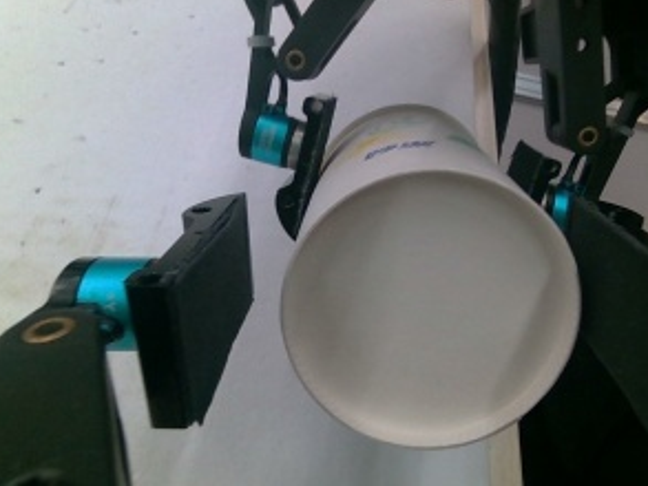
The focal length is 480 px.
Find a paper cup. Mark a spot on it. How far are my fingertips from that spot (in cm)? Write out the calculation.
Where the fingertips would meet: at (403, 251), depth ≈ 11.4 cm
Paper cup: at (430, 292), depth ≈ 7.8 cm
Forward = object depth − fingertip depth = 7.8 − 11.4 = -3.6 cm
Right of the fingertips ≈ 0.1 cm
Down from the fingertips ≈ 0.4 cm
Distance = √(forward² + right² + down²) = √((-3.6)² + 0.1² + 0.4²) = 3.6 cm
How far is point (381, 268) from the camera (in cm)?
7.6
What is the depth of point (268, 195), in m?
0.22
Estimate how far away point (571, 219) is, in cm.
11.1
